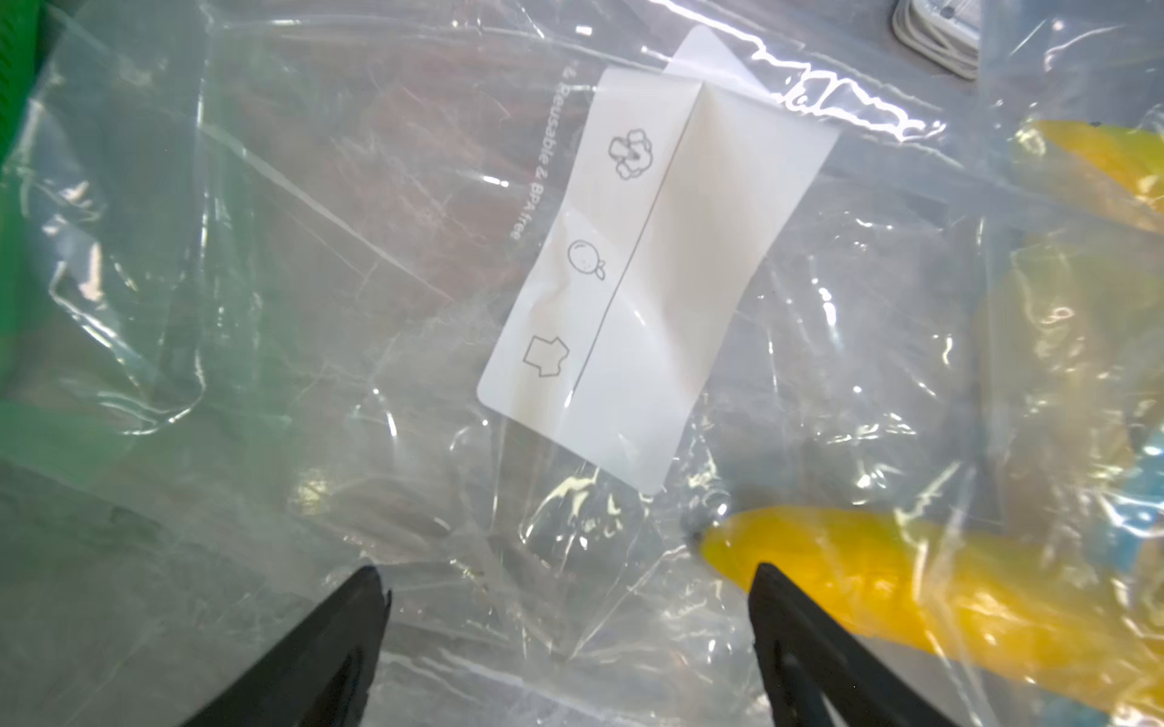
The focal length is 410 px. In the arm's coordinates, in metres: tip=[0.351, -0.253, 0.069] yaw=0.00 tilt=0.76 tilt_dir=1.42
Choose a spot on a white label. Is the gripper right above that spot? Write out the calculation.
White label: at (649, 265)
Going straight down, the gripper lands at: (549, 551)
Error right in the picture ≈ 0.041 m
Error up in the picture ≈ 0.105 m
Picture right, in the arm's axes = (cos(yaw), sin(yaw)) = (cos(0.00), sin(0.00)) = (1.000, 0.000)
Picture up, in the arm's axes = (-sin(yaw), cos(yaw)) = (0.000, 1.000)
Move = error right · picture right + error up · picture up = 0.041 · (1.000, 0.000) + 0.105 · (0.000, 1.000) = (0.041, 0.105) m
New position = tip + move = (0.351, -0.253) + (0.041, 0.105) = (0.392, -0.148) m
Length of the move = √(0.041² + 0.105²) = 0.113 m
Lined up (within 0.02 m)? 0.113 ≥ 0.02, so no
